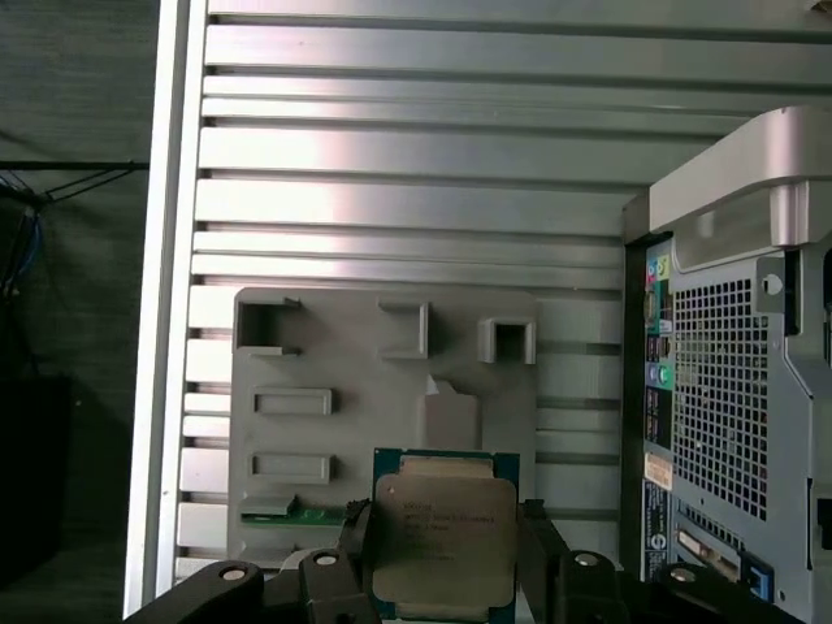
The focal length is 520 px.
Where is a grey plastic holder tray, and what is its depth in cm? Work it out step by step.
Location: (339, 367)
Opposite edges: (232, 428), (534, 428)
Apparent span = 534 - 232 = 302 px
Real span ≈ 21.6 cm
Distance = focal length × real span / apparent span = 520 × 21.6 / 302 = 37.2 cm
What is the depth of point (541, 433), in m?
0.371
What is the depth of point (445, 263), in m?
0.379
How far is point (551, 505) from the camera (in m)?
0.369
